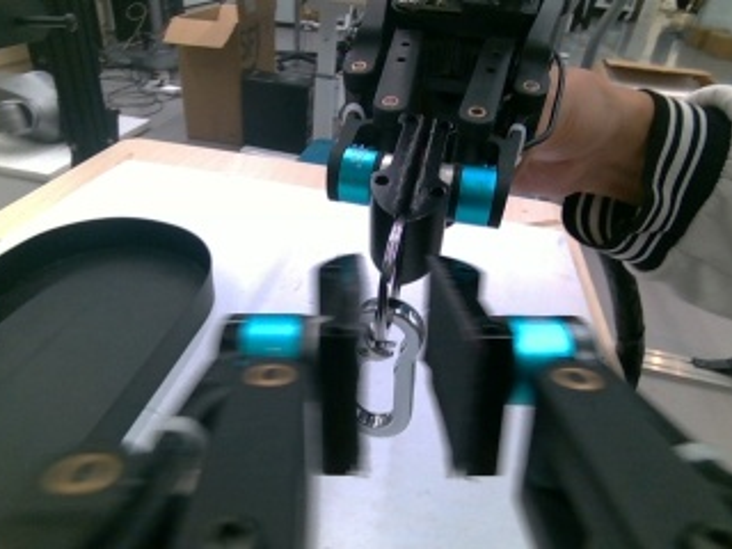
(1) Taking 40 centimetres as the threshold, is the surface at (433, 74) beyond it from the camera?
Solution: no
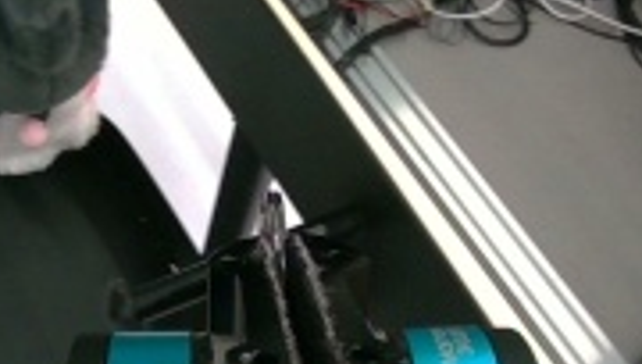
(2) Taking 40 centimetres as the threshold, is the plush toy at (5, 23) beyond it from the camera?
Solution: no
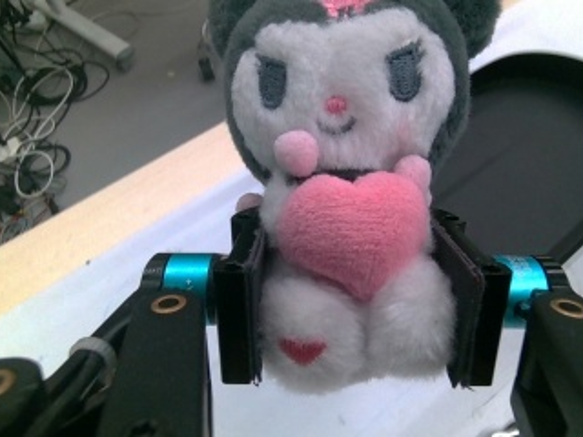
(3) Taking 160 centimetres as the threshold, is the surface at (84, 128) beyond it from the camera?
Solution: no
